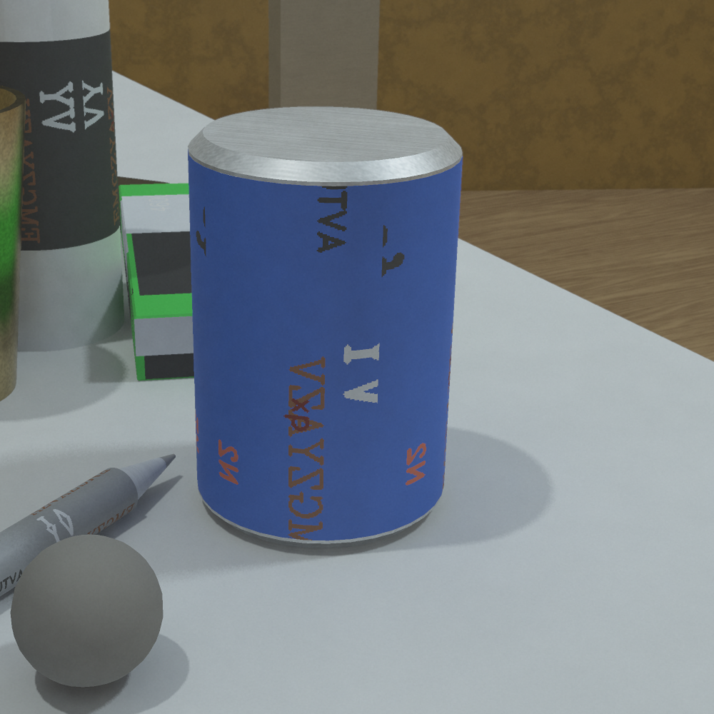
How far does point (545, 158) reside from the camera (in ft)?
12.341

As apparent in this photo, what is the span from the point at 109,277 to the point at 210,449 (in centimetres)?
15.4

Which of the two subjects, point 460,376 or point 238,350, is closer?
point 238,350

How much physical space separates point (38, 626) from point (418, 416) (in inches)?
4.65

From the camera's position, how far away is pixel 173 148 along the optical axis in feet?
2.565

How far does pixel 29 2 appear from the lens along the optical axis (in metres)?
0.432

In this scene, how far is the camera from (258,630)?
1.043 ft

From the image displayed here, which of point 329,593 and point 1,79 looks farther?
point 1,79

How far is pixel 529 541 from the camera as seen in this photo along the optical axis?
14.20 inches

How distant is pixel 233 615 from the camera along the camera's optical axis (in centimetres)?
32.4

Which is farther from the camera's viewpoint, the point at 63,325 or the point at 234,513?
the point at 63,325

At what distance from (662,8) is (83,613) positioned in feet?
11.935

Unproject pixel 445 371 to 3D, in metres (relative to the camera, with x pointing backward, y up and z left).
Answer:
(-0.355, -0.004, -0.025)

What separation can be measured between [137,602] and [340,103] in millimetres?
2645

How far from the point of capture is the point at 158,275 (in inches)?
19.22

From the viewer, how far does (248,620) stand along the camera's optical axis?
32.2 centimetres

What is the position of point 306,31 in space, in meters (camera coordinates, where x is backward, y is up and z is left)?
(-2.750, 0.704, 0.109)

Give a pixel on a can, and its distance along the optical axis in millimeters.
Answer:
(323, 320), 324 millimeters
